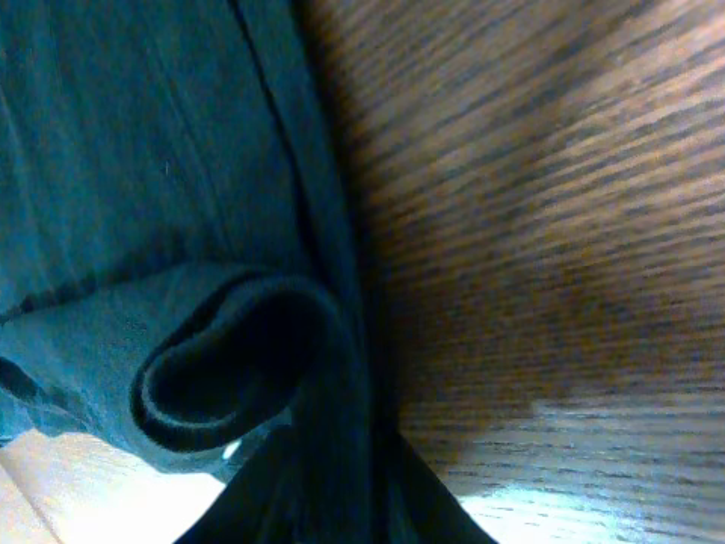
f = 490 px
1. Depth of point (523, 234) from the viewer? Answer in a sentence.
Point (523, 234) has a depth from the camera of 6.1 centimeters.
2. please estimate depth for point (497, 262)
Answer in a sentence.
The range from the camera to point (497, 262) is 6.5 centimeters.
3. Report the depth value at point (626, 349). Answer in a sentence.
From the lens, point (626, 349) is about 6.0 centimeters away.
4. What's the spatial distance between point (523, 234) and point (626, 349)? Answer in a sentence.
Point (523, 234) and point (626, 349) are 1.8 centimeters apart.
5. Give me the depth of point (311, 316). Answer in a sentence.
Looking through the camera, point (311, 316) is about 8.3 centimeters away.
